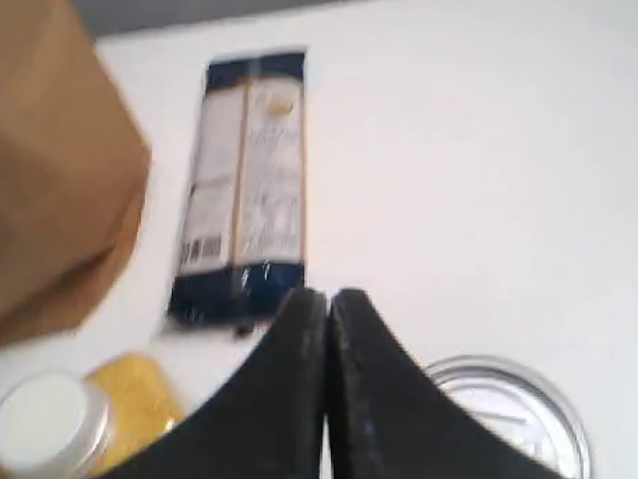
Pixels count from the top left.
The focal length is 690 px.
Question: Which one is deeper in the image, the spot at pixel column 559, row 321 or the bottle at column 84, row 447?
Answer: the spot at pixel column 559, row 321

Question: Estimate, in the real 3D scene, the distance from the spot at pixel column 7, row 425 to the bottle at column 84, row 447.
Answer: roughly 3 centimeters

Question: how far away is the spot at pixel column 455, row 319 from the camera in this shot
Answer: roughly 42 centimeters

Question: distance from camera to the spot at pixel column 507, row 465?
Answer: roughly 7 centimeters

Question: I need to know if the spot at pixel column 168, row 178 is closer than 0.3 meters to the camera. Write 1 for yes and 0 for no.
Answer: 0

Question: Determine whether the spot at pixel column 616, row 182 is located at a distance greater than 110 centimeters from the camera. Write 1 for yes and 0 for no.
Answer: 0

